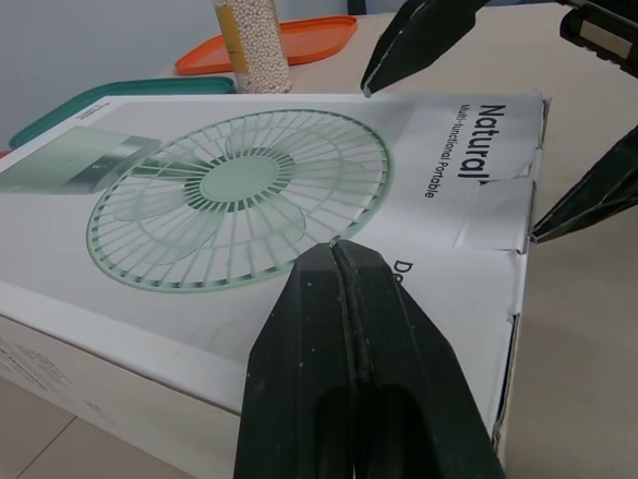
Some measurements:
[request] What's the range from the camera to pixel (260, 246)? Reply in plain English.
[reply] Seen from the camera, pixel (260, 246) lies at a depth of 12.9 centimetres.
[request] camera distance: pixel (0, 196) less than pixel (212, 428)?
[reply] No
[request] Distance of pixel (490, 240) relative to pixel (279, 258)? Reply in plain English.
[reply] A straight line from pixel (279, 258) to pixel (490, 240) would be 5.7 centimetres long.
